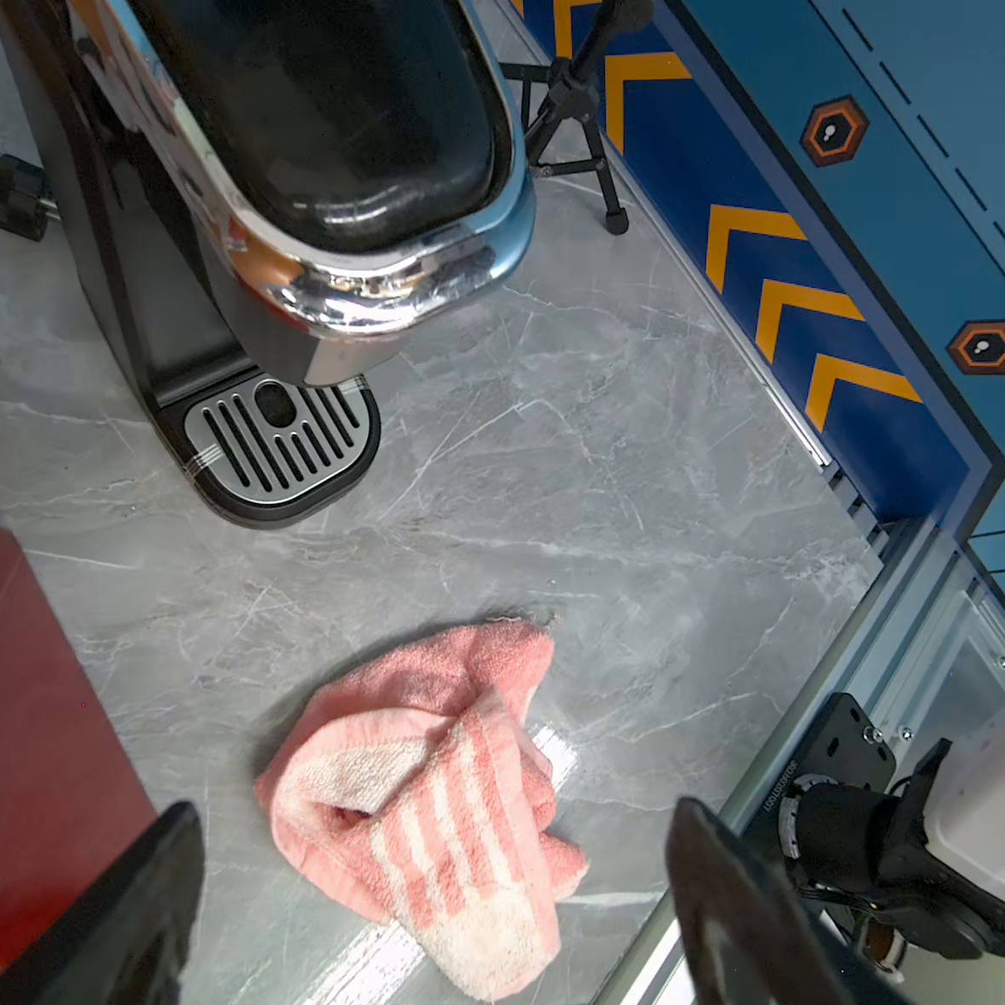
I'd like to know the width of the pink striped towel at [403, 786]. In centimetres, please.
15.2 centimetres
